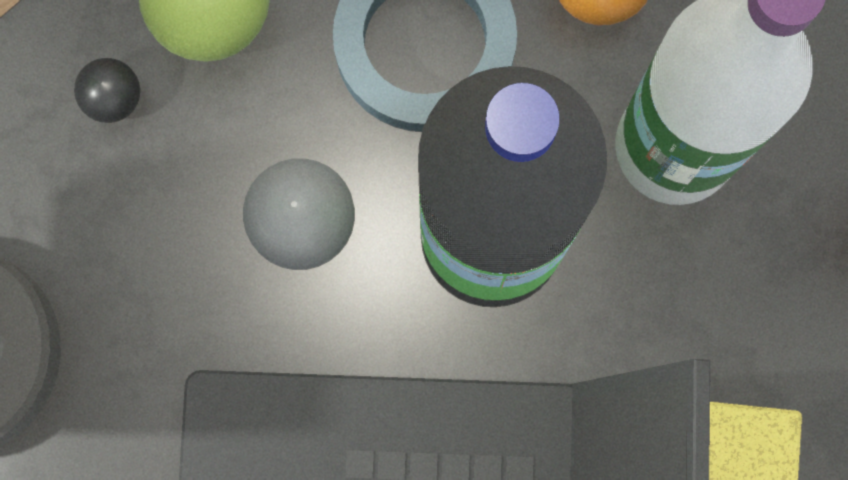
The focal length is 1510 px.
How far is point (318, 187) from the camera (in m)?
0.87
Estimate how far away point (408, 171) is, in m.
0.94
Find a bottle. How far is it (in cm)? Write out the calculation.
Position in the image: (715, 95)
Edges: (655, 55), (783, 124)
Apparent span = sqrt((783 - 655)**2 + (124 - 55)**2) = 145 px
Physical span ~ 7.2 cm
Depth = focal length * physical span / apparent span = 1510 * 7.2 / 145 = 75.0 cm
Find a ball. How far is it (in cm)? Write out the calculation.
Position in the image: (107, 90)
Edges: (74, 90), (139, 90)
Apparent span = 139 - 74 = 65 px
Physical span ~ 3.9 cm
Depth = focal length * physical span / apparent span = 1510 * 3.9 / 65 = 90.6 cm
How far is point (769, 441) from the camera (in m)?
0.87
